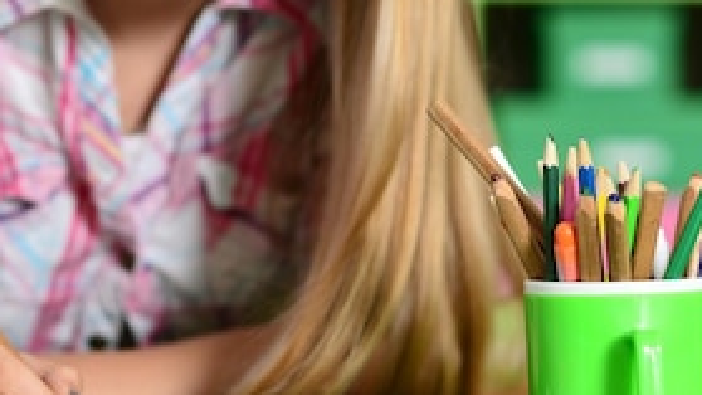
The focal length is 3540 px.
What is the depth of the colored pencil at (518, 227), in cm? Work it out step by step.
Opposite edges: (494, 179), (544, 278)
True span parallel to the image plane: about 5.4 cm
Span in pixels = sqrt((544 - 494)^2 + (278 - 179)^2) = 111 px
Distance from the camera = focal length * true span / span in pixels = 3540 * 5.4 / 111 = 172.2 cm
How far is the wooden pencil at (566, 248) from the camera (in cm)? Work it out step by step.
Opposite edges: (563, 221), (567, 282)
True span parallel to the image plane: about 2.9 cm
Span in pixels = sqrt((567 - 563)^2 + (282 - 221)^2) = 61 px
Distance from the camera = focal length * true span / span in pixels = 3540 * 2.9 / 61 = 168.3 cm
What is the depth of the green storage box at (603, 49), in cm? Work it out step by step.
Opposite edges: (539, 49), (682, 49)
True span parallel to the image plane: about 13.4 cm
Span in pixels = 682 - 539 = 143 px
Distance from the camera = focal length * true span / span in pixels = 3540 * 13.4 / 143 = 331.7 cm
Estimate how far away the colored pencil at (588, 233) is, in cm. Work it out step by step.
Opposite edges: (586, 196), (592, 281)
True span parallel to the image plane: about 4.0 cm
Span in pixels = sqrt((592 - 586)^2 + (281 - 196)^2) = 85 px
Distance from the camera = focal length * true span / span in pixels = 3540 * 4.0 / 85 = 166.6 cm
